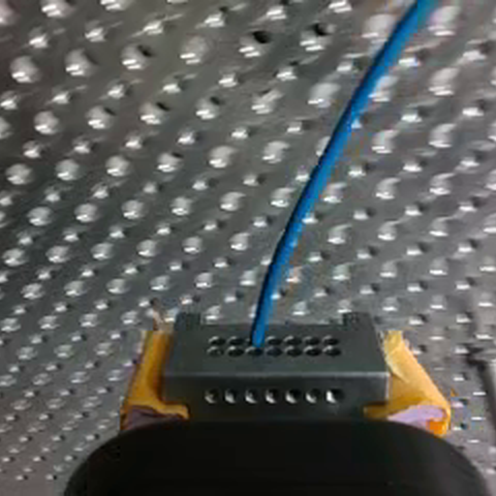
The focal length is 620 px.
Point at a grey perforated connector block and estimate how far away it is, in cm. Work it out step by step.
Location: (313, 377)
Edge pixels: (164, 366), (385, 366)
Apparent span = 385 - 164 = 221 px
True span ≈ 4.0 cm
Distance = focal length × true span / apparent span = 620 × 4.0 / 221 = 11.2 cm
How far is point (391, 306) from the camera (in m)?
0.274
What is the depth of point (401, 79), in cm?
20.7
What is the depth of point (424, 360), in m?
0.294
